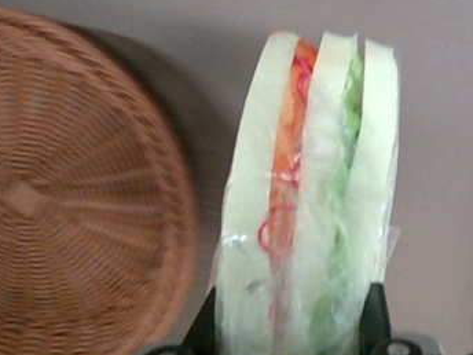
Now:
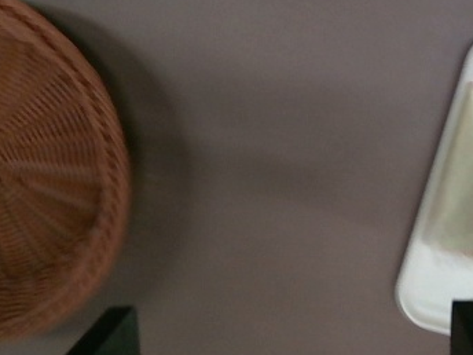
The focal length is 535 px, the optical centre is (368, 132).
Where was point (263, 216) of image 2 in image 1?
hidden
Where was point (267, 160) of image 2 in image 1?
hidden
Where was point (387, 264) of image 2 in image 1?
[471, 305]
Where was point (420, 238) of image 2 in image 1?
out of view
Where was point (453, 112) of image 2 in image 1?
out of view
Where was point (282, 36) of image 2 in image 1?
hidden
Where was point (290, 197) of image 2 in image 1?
hidden
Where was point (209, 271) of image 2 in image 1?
hidden
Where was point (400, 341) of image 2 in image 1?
out of view
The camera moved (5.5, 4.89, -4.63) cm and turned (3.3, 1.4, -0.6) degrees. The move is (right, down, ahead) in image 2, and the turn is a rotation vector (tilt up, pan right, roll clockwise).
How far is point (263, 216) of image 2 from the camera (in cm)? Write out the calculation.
Match in image 1: hidden, so can't triangulate
Depth by eye ≈ 46.8 cm
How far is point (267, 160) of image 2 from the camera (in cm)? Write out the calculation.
Match in image 1: hidden, so can't triangulate
Depth by eye ≈ 46.1 cm
